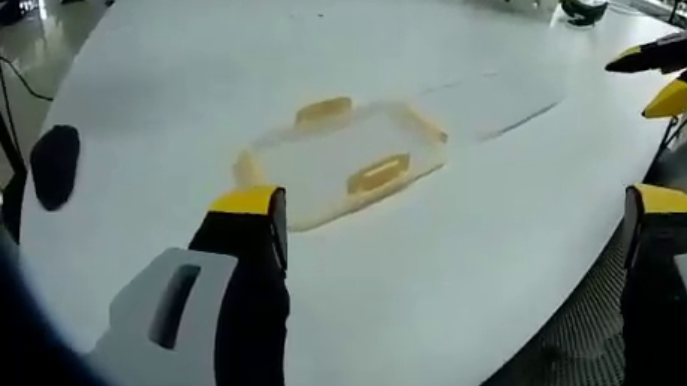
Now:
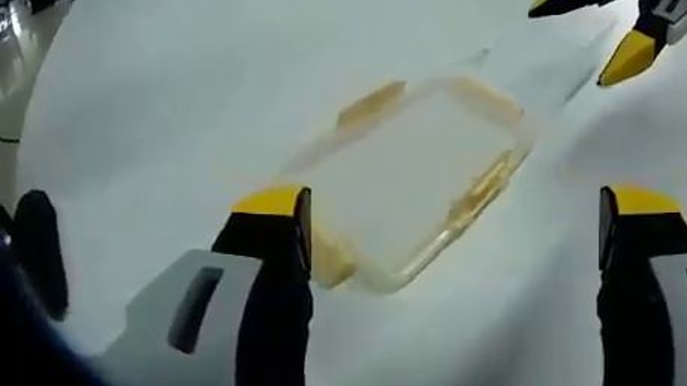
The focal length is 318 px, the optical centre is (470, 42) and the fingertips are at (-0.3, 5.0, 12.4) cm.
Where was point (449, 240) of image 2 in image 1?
[348, 211]
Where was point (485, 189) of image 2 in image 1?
[379, 177]
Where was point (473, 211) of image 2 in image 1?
[369, 193]
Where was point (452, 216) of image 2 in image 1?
[350, 190]
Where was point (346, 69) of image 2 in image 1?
[319, 88]
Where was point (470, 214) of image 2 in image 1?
[366, 195]
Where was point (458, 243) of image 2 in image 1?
[355, 214]
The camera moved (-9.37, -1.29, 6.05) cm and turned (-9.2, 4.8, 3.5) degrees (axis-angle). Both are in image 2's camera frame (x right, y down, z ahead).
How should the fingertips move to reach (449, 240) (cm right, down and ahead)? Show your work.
Same point in image 1: (348, 211)
Lens distortion: too large to triangulate
Depth by eye ~ 15.9 cm
Right of the camera ~ -1.2 cm
Down from the camera ~ 11.5 cm
Offset = (right, down, depth) - fingertips = (-1.2, 11.5, 15.9) - (-0.3, 5.0, 12.4) = (-0.9, 6.5, 3.5) cm
Between the fingers? no
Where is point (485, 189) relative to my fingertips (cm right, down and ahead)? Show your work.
Same point in image 1: (379, 177)
Lens distortion: too large to triangulate
Depth by eye ~ 17.2 cm
Right of the camera ~ 0.9 cm
Down from the camera ~ 8.6 cm
Offset = (right, down, depth) - fingertips = (0.9, 8.6, 17.2) - (-0.3, 5.0, 12.4) = (1.2, 3.6, 4.8) cm
Between the fingers? no
